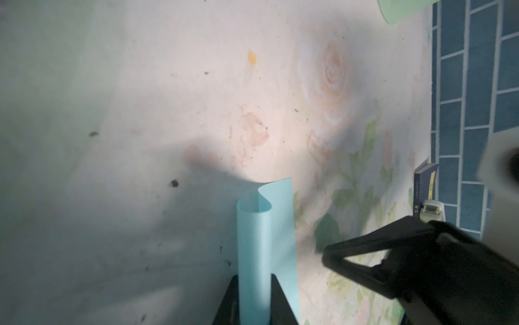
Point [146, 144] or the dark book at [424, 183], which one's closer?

Point [146, 144]

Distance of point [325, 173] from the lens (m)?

About 0.147 metres

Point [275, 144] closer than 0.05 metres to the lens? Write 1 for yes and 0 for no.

0

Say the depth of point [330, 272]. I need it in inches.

About 6.4 inches

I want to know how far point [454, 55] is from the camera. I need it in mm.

About 398 millimetres

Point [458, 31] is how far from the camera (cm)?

About 38.3 centimetres

